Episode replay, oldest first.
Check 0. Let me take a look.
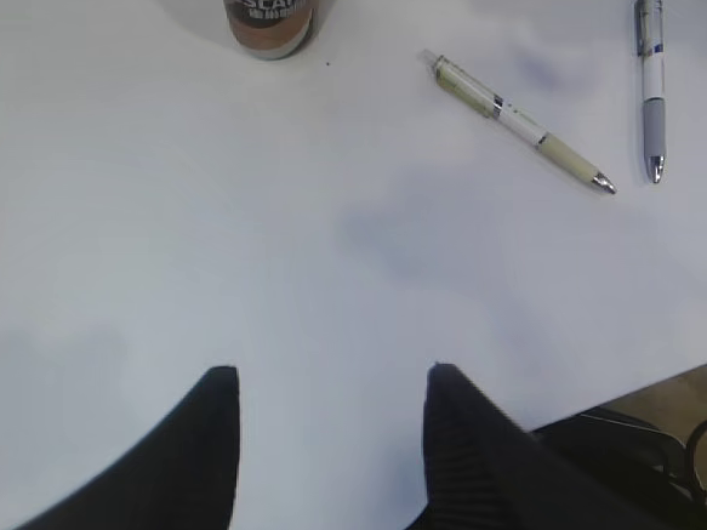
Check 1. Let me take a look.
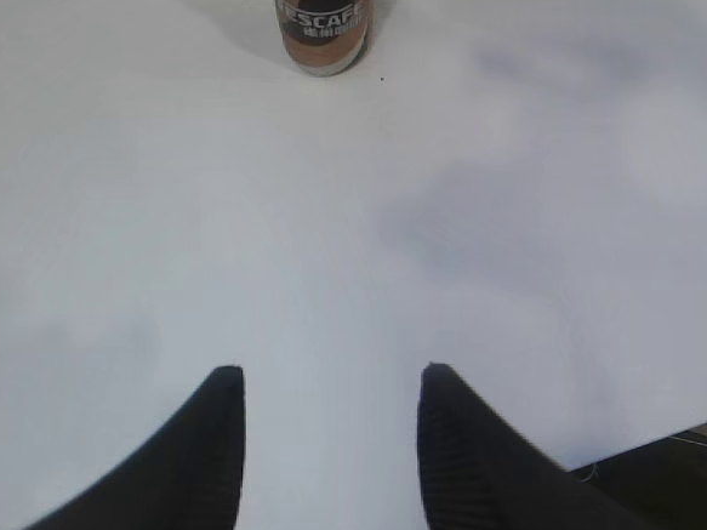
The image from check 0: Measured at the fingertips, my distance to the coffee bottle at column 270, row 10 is twenty-seven centimetres.
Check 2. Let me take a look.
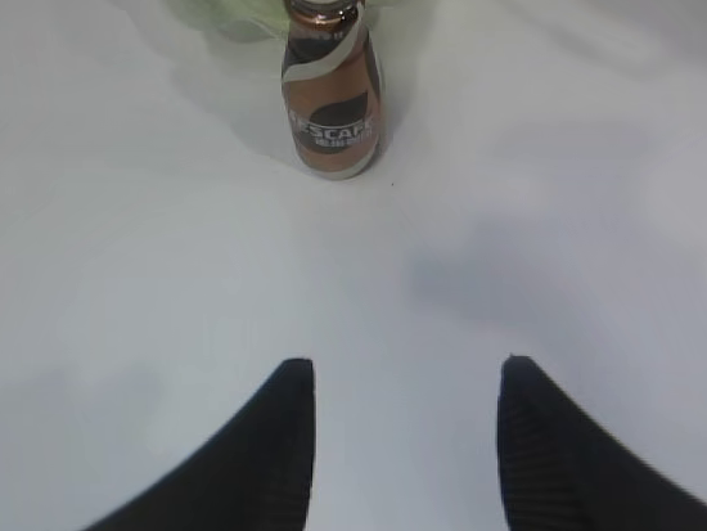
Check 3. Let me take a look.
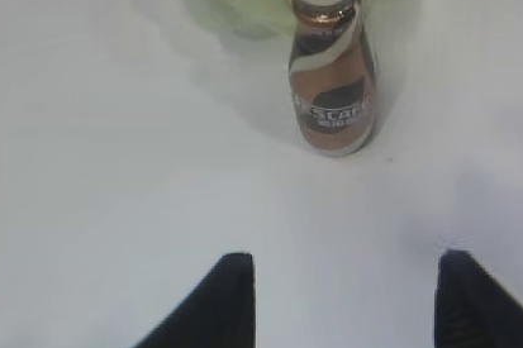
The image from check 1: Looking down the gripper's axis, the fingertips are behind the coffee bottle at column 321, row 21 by twenty-five centimetres.
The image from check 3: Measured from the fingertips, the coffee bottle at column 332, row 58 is twenty-four centimetres away.
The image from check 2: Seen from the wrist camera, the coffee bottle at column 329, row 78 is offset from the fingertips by four centimetres to the left.
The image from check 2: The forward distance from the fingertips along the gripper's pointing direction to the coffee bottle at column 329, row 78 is twenty-two centimetres.
